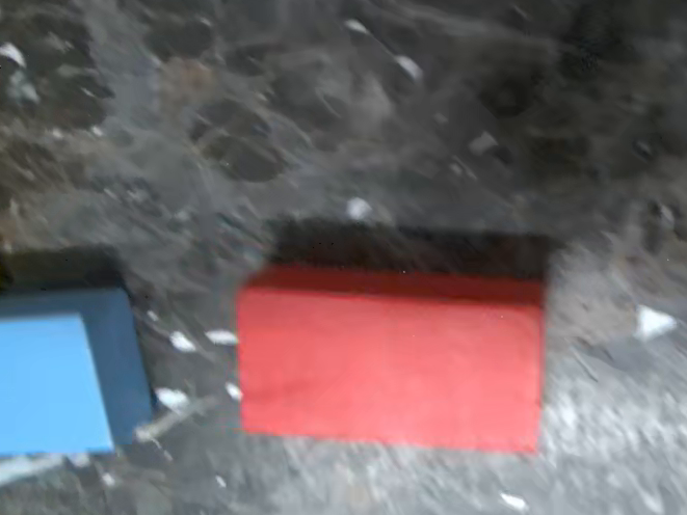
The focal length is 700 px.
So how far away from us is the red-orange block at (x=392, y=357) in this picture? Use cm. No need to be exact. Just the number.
14
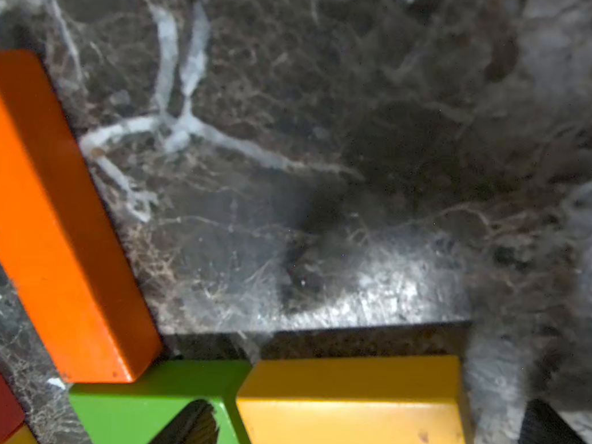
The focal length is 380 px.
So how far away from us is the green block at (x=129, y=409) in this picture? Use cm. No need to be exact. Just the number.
13
